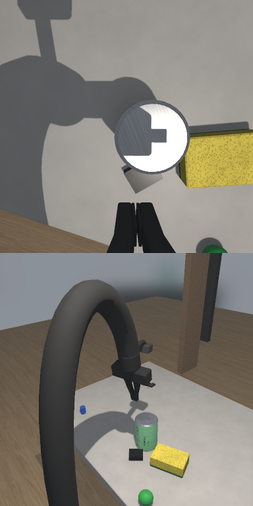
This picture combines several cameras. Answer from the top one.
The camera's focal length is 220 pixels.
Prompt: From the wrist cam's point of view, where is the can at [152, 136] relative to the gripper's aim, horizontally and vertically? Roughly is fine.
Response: Move the gripper 2 centimeters right and 2 centimeters up.

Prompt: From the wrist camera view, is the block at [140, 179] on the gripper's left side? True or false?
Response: False.

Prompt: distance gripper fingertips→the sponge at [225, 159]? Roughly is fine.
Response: The gap is 20 centimeters.

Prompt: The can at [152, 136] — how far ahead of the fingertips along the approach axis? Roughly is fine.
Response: 9 centimeters forward.

